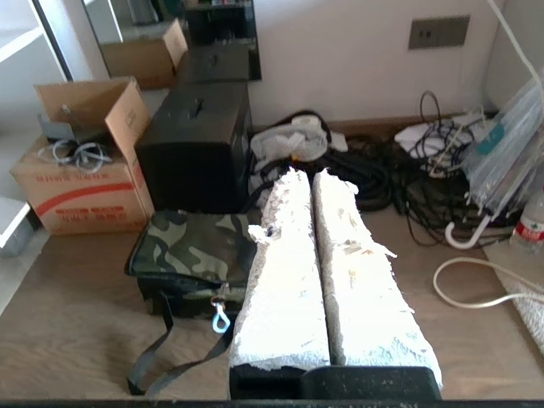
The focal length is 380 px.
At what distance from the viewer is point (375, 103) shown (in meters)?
1.335

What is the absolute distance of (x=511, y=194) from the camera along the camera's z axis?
825mm

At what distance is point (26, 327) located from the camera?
88.6 cm

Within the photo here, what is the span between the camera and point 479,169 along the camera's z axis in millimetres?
853

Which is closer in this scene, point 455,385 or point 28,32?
point 455,385

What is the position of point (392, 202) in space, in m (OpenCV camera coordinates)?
(0.353, -0.003, 1.106)

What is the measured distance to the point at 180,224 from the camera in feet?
2.822

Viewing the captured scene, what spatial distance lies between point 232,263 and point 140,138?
0.469 m

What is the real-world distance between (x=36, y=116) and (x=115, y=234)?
587mm

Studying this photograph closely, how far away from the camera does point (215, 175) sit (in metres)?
1.029

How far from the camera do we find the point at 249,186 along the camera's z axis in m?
1.147

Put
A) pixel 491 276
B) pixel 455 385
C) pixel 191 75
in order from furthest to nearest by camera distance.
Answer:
pixel 191 75, pixel 491 276, pixel 455 385

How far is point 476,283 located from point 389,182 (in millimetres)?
379

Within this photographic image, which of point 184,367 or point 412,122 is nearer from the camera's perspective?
point 184,367

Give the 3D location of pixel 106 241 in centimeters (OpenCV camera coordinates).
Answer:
(-46.7, 10.8, 108.7)

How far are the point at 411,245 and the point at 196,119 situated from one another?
669 millimetres

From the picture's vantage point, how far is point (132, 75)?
1388 millimetres

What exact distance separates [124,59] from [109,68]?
0.215 ft

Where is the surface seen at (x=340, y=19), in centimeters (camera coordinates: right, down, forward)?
(20.7, -55.7, 115.2)

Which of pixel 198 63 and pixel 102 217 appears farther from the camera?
pixel 198 63

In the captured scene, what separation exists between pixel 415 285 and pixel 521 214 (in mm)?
337

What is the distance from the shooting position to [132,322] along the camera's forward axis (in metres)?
0.876

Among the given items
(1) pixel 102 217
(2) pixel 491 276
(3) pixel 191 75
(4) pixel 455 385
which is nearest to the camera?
(4) pixel 455 385
